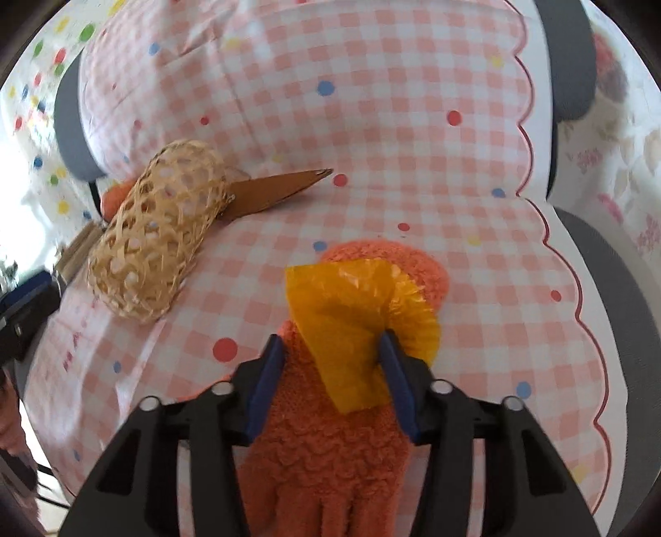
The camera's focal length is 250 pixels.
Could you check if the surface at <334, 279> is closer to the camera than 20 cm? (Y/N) Y
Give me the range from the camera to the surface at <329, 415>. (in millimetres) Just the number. 93
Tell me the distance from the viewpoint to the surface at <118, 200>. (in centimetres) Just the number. 25.2
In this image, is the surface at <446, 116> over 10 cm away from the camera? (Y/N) Y
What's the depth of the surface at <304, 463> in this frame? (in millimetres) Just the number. 79
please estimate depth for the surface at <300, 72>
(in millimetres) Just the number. 165
